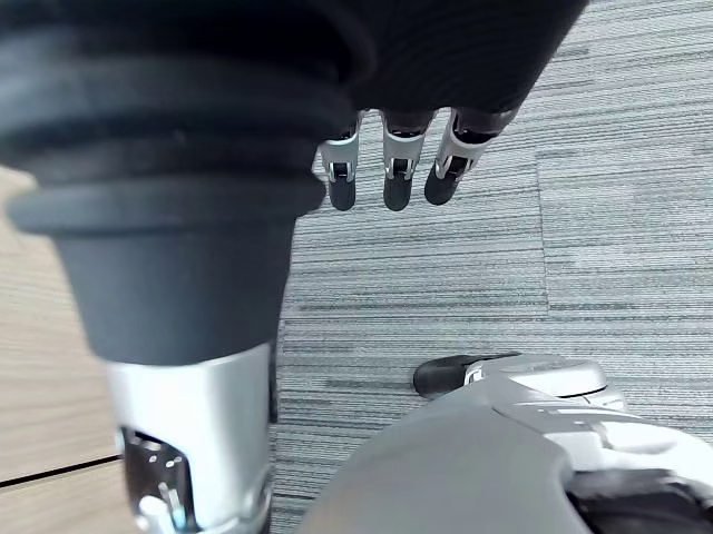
> Please report the distance between the lens and the point at x=611, y=337. (Unit: inches) Answer in JSON.
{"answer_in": 19.9}
> depth of the point at x=85, y=494
(Unit: inches) Answer in JSON.
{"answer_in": 14.8}
> What distance separates the point at x=589, y=125 from the camera, in inches? Answer in JSON.
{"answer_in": 22.8}
> How far away from the viewer does the point at x=304, y=343 sit, in inches? Answer in JSON.
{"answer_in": 25.2}
> Looking at this photo, what's the depth of the point at x=482, y=497, in inches? Answer in JSON.
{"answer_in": 2.8}
> What is the distance between the point at x=419, y=83 and the point at x=611, y=337, measured point to point, in inches? Answer in JSON.
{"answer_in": 23.5}
